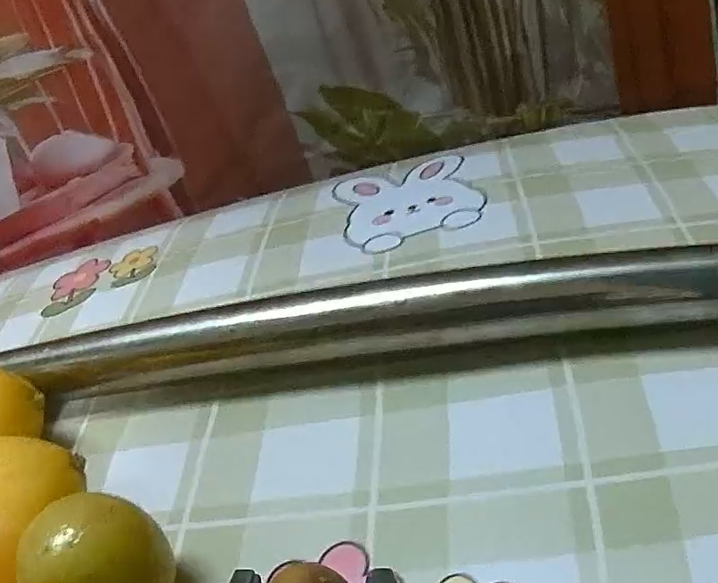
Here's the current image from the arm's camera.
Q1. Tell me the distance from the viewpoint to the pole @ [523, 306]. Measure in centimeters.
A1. approx. 23.5 cm

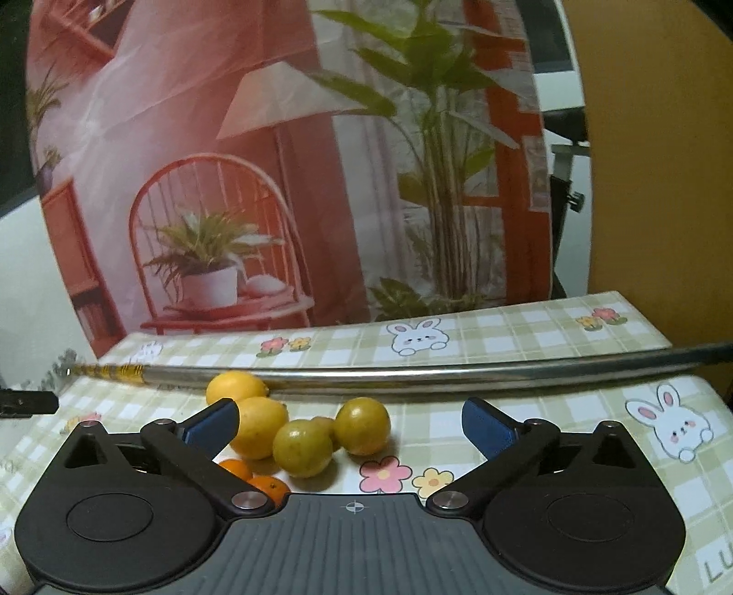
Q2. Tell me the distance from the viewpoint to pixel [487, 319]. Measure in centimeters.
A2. approx. 47.2 cm

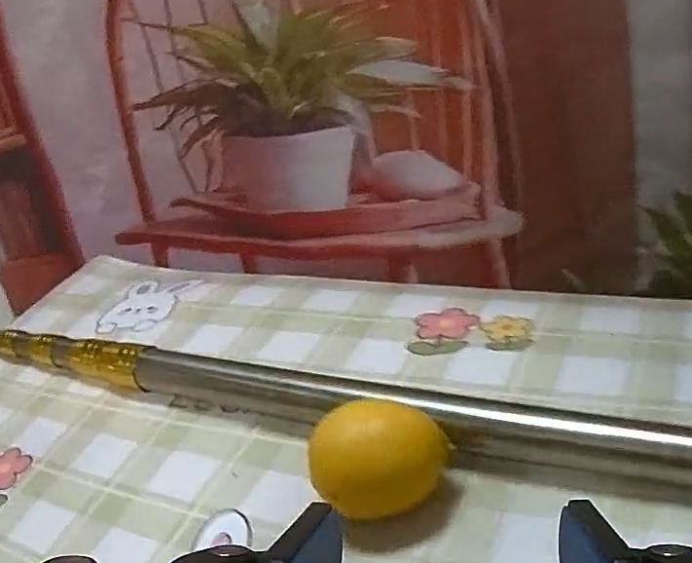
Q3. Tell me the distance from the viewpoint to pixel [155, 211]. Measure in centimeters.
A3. approx. 88.0 cm

